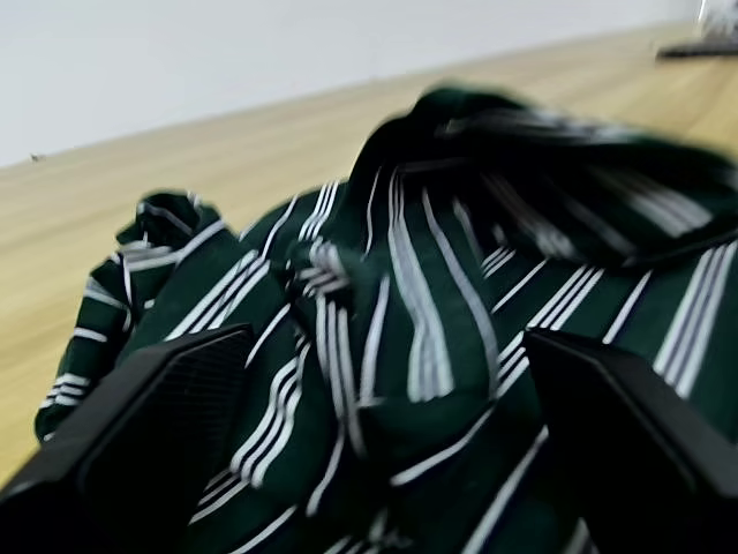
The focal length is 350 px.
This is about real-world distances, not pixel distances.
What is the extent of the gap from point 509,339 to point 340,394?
6.0 centimetres

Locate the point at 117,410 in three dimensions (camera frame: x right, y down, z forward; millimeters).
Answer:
(-40, 17, 54)

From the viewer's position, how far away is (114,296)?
0.462 ft

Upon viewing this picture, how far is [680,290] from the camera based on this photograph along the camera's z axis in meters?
0.129

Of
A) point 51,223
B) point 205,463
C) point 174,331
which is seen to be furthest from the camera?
point 51,223

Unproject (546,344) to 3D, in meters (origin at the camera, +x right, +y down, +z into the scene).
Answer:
(0.039, 0.010, 0.081)

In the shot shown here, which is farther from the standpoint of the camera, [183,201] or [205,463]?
[183,201]

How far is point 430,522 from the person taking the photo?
84 mm

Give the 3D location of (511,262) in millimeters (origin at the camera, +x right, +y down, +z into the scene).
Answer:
(62, -17, 159)

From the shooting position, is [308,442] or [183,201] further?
[183,201]

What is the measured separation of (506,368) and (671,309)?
0.068 m

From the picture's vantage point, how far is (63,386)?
12.4cm

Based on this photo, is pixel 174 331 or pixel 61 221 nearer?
pixel 174 331

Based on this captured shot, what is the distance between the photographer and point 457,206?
0.171 meters

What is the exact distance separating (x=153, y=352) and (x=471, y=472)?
0.257ft

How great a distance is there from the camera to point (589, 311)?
5.14 inches

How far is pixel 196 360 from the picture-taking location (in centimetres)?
7.2

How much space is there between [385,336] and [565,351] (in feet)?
0.174

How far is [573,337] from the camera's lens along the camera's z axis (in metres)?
0.079

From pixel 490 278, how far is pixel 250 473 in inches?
4.55

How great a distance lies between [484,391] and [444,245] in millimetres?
73

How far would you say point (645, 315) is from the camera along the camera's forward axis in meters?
0.124

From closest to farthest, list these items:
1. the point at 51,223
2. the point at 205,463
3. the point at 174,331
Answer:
the point at 205,463
the point at 174,331
the point at 51,223
